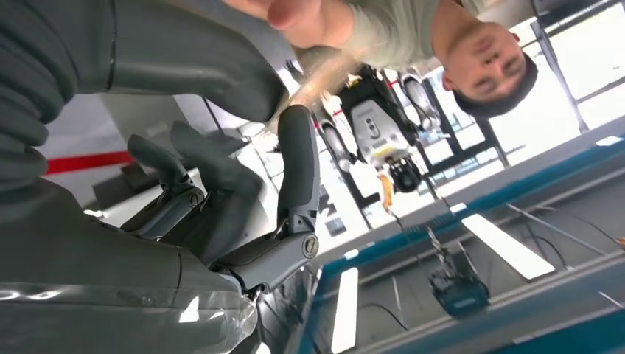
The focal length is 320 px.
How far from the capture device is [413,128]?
178.3cm

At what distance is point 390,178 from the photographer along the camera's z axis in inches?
73.45

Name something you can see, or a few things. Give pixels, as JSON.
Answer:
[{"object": "beige card", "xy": [323, 74]}]
